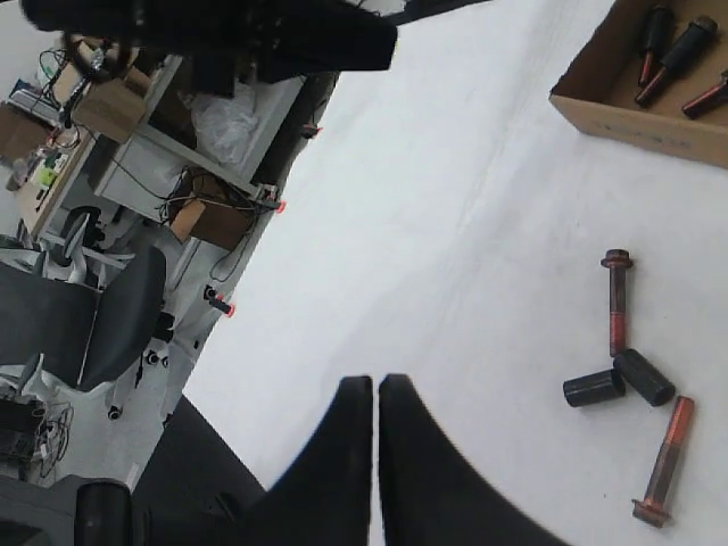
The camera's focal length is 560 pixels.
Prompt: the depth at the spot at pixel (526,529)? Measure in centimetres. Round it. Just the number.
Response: 7

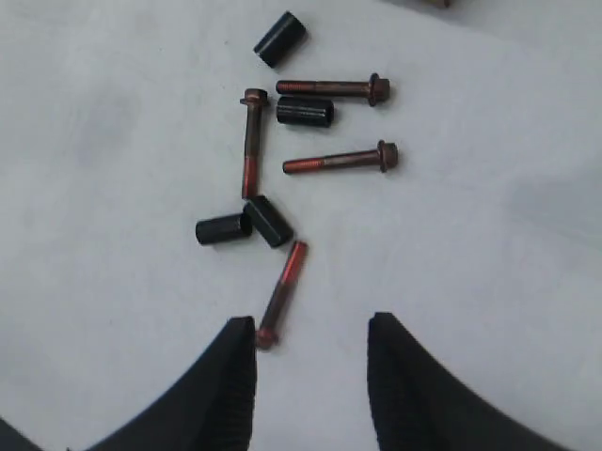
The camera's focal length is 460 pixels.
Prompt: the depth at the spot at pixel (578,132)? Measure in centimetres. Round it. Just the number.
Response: 26

